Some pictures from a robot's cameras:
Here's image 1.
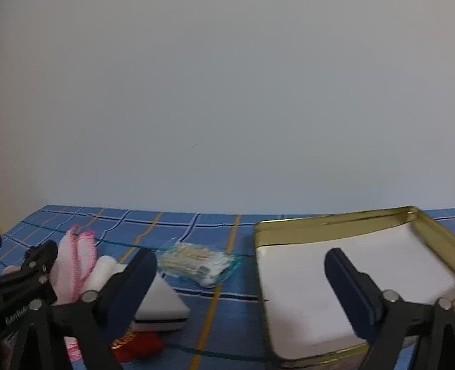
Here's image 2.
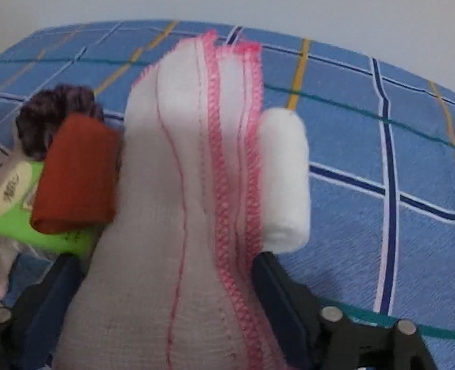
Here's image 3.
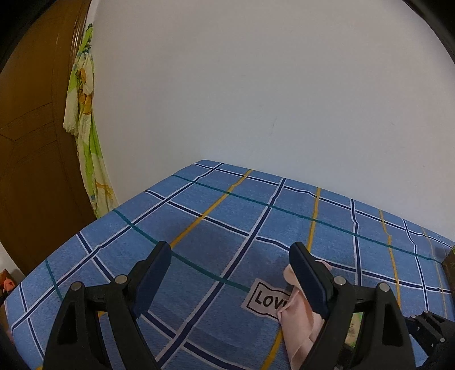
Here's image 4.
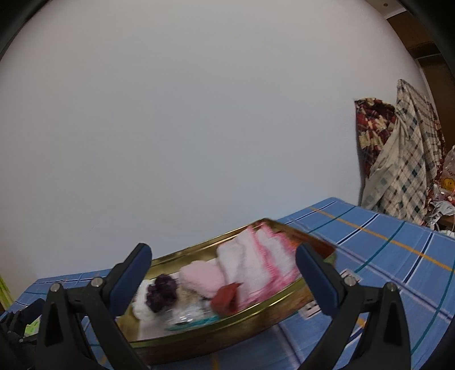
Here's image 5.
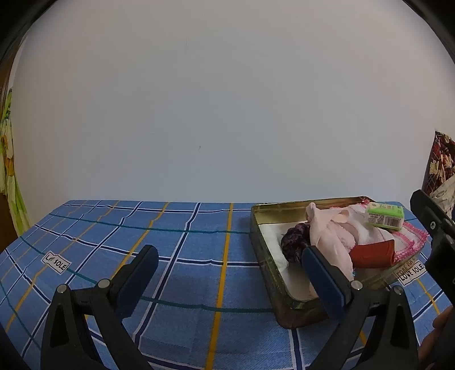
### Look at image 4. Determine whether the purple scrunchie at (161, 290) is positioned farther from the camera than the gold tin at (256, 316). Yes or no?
Yes.

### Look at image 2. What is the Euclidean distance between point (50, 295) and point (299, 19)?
~0.365 m

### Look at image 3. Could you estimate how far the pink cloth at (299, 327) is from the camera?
The pink cloth at (299, 327) sits about 0.106 m away.

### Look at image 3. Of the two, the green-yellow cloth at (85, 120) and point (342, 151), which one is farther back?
Farther: the green-yellow cloth at (85, 120)

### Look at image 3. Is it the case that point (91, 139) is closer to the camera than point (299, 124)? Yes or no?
No.

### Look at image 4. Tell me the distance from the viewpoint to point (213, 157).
Looks like 0.379 m.

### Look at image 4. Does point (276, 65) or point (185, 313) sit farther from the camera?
Point (276, 65) is further away.

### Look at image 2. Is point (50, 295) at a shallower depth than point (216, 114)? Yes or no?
Yes.

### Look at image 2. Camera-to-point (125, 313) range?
The depth is 0.084 m.

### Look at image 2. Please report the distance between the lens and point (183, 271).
About 0.096 m from the camera.

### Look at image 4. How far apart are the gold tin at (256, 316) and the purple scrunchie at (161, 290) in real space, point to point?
That's roughly 0.138 m.

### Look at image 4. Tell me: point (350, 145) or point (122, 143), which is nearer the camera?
Point (122, 143) is closer to the camera.

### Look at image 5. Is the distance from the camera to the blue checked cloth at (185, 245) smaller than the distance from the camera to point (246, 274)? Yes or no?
No.

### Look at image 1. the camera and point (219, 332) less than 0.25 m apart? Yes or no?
Yes.

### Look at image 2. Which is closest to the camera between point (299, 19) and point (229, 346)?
Point (229, 346) is the nearer one.

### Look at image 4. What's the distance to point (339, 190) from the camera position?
Estimated at 0.472 m.

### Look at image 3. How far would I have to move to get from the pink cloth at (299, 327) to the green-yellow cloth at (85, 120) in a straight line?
1.137 m

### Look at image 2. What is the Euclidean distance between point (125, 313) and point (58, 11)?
~0.491 m

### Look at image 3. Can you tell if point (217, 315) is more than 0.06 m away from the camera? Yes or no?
Yes.

